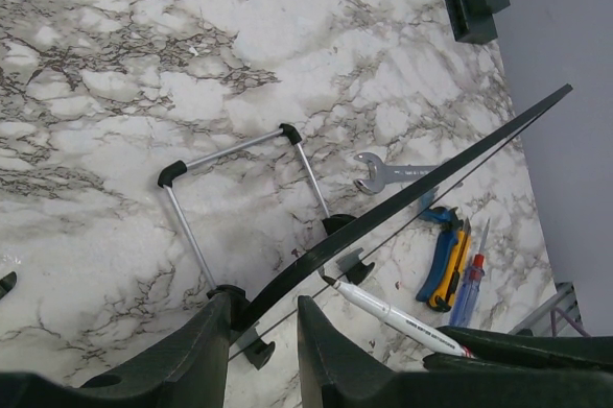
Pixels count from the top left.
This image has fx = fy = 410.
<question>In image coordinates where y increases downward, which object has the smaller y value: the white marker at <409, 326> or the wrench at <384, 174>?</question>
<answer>The wrench.</answer>
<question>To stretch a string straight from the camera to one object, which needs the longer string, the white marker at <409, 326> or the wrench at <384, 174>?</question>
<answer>The wrench.</answer>
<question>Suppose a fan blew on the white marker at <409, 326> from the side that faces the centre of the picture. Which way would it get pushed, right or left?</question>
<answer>Right.</answer>
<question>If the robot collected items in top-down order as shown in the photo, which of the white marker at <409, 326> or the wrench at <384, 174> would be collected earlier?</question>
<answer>The wrench.</answer>
